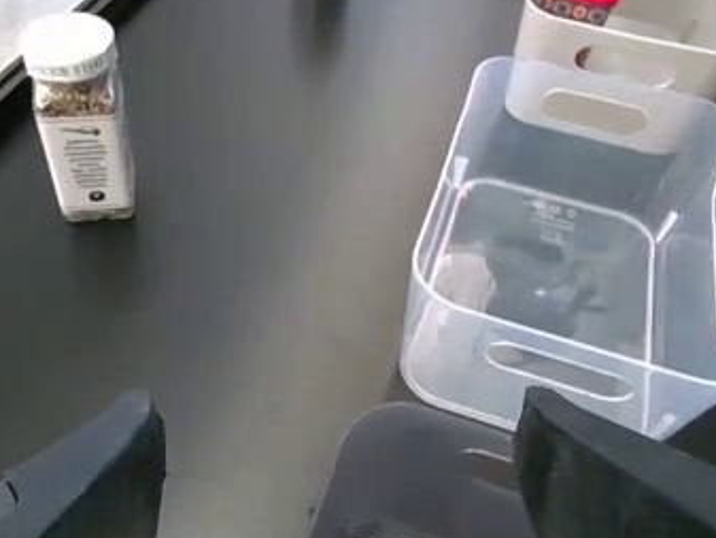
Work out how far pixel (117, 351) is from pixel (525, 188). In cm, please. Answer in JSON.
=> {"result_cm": 28.2}
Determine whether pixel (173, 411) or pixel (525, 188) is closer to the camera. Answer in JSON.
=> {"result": "pixel (173, 411)"}
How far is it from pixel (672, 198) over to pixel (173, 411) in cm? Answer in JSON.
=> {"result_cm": 31.6}
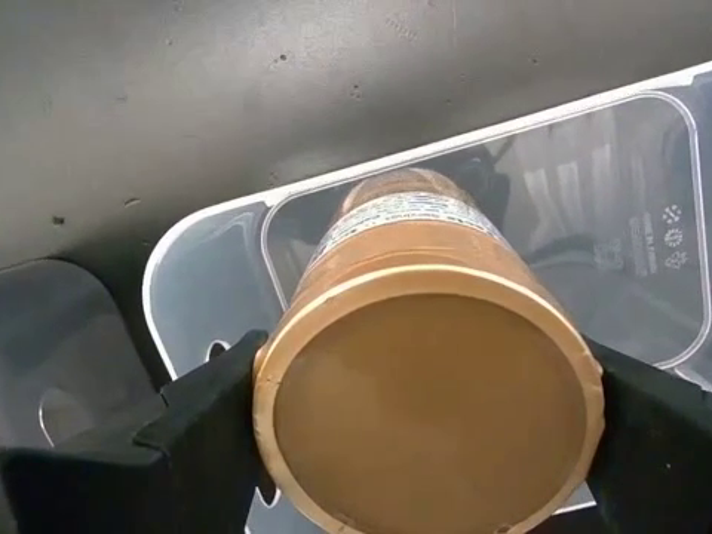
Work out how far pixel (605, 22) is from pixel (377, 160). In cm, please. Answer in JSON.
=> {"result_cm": 9.6}
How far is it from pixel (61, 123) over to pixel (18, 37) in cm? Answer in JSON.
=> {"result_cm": 3.1}
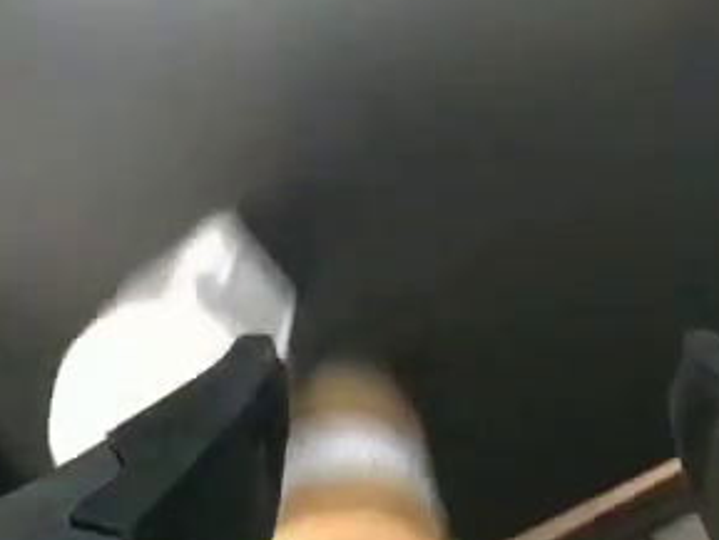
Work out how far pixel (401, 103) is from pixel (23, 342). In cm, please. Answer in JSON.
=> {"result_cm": 15.8}
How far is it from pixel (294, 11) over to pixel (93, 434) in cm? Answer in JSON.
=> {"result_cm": 14.9}
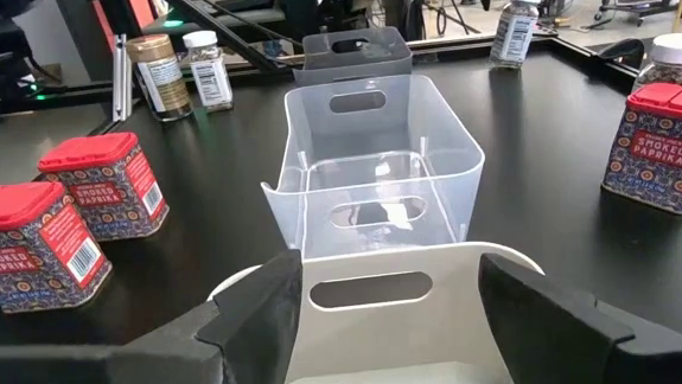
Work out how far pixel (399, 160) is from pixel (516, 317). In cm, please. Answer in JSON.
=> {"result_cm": 33.9}
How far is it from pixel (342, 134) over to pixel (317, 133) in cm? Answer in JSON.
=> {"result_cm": 2.7}
